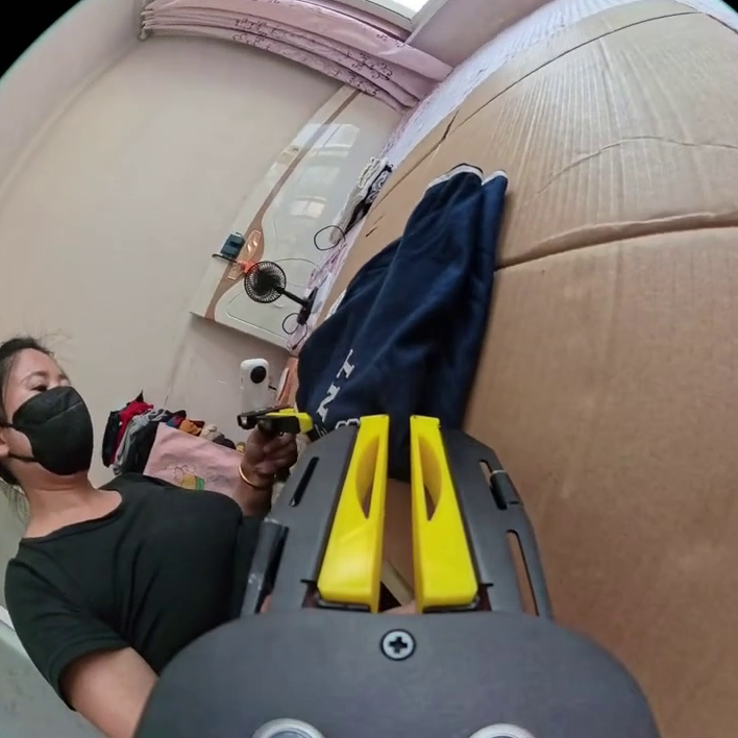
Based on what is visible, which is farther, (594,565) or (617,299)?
(617,299)

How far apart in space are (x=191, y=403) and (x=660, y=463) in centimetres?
206.4

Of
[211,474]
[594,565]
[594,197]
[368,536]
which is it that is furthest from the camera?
[211,474]

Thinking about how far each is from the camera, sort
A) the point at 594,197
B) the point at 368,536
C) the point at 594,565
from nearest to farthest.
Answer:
the point at 368,536, the point at 594,565, the point at 594,197

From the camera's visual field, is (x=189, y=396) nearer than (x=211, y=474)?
No

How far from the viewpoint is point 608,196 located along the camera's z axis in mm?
153

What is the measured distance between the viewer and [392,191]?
36.05 inches

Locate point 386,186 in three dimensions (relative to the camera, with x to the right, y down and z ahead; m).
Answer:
(0.052, -0.738, 1.073)

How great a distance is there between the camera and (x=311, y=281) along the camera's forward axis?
167.2 centimetres

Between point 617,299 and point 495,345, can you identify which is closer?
point 617,299

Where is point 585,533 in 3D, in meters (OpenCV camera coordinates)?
(0.106, 0.077, 0.102)

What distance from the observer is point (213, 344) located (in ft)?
5.71

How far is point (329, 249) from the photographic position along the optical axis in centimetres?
164.0

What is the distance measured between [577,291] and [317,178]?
2.17 meters

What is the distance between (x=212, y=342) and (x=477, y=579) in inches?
78.11

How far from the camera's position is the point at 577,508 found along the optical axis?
0.11 m

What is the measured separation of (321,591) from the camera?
5.3 centimetres

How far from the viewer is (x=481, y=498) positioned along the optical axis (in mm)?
74

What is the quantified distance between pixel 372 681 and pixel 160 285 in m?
2.20

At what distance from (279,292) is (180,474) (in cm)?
102.3

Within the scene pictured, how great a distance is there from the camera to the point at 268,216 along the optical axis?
1.74m

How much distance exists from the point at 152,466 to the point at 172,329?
0.88 metres

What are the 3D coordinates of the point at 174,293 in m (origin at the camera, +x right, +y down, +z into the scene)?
(-1.254, -0.525, 1.668)
